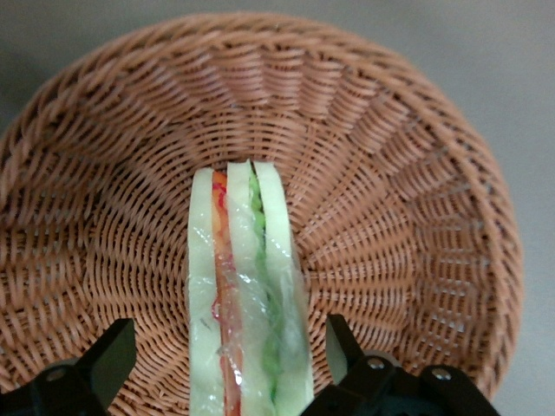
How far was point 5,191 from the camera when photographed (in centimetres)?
16.8

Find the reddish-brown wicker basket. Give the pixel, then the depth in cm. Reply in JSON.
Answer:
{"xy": [390, 173], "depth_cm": 20.3}

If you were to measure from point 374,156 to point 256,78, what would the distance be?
8.2 centimetres

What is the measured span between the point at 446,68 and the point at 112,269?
0.812 feet

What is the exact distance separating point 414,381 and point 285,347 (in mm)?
50

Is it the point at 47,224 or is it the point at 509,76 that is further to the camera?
the point at 509,76

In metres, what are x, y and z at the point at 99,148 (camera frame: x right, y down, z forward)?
(-0.103, -0.037, 0.192)

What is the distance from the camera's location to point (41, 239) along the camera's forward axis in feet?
0.631

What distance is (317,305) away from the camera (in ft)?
0.713

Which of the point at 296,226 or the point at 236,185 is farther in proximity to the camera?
the point at 296,226

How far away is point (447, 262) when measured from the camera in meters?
0.199

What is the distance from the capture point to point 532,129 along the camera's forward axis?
0.219m

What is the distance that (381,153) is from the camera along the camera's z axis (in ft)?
0.648

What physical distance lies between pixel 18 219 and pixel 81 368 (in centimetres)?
11.2

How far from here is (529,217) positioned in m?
0.229

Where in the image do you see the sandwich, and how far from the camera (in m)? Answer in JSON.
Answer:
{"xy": [247, 287], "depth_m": 0.143}

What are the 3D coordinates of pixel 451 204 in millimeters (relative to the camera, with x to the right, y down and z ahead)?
(94, -5, 183)

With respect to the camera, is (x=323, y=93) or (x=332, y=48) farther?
(x=323, y=93)

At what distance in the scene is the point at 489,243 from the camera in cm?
17.2
